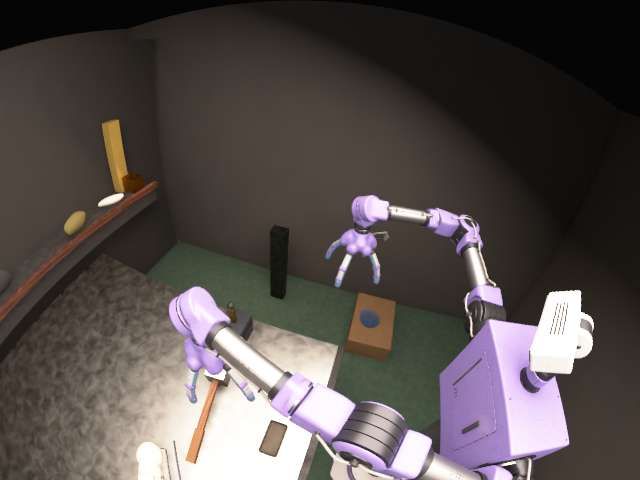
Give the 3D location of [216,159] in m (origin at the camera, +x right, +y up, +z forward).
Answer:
(-0.859, 0.668, 2.065)

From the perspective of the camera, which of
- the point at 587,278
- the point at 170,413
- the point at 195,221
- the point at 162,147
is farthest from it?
the point at 195,221

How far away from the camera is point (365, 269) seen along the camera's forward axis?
7.546 feet

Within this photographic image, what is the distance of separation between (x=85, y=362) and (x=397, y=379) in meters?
2.002

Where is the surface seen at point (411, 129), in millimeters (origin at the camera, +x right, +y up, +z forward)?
(584, 705, 1559)

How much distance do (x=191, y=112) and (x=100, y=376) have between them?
195.7 cm

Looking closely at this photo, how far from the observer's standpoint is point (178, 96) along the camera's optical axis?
1803 mm

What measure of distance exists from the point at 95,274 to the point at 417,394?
2352 millimetres

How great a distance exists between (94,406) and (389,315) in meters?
2.056

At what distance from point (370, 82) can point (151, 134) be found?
184.7cm

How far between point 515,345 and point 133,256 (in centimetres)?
271.2

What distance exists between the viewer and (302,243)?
7.619 feet

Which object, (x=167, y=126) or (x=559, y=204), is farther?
(x=167, y=126)

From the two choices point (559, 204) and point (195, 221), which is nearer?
point (559, 204)

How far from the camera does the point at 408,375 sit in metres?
1.835

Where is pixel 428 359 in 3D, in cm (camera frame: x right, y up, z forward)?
(89.5, -98.6, 195.8)

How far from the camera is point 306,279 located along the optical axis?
256.0 centimetres

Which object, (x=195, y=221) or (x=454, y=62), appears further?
(x=195, y=221)

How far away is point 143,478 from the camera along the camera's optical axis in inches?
18.92

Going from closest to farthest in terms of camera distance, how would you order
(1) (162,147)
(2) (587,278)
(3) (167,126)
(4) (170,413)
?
(4) (170,413), (2) (587,278), (3) (167,126), (1) (162,147)

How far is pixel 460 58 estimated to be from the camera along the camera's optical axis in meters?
1.207

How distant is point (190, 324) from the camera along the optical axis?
0.446 metres

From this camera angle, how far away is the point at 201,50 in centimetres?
154.3
